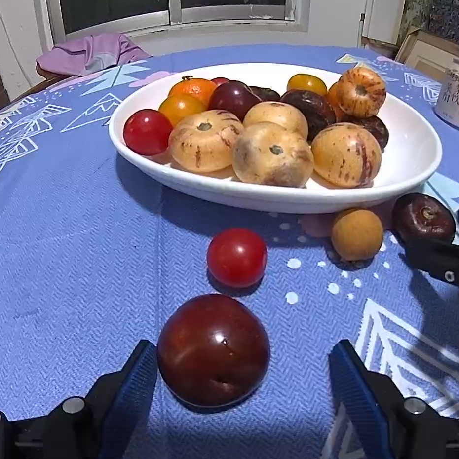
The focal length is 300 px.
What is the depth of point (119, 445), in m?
0.069
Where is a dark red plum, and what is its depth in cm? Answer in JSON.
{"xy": [214, 351], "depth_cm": 9.3}
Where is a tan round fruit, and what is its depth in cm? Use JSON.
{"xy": [357, 234], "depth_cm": 13.6}
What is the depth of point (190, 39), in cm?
101.0
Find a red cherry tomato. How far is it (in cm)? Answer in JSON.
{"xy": [237, 257], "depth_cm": 12.9}
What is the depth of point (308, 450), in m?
0.098
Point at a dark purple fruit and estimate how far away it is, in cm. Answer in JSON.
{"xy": [422, 218], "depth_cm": 15.0}
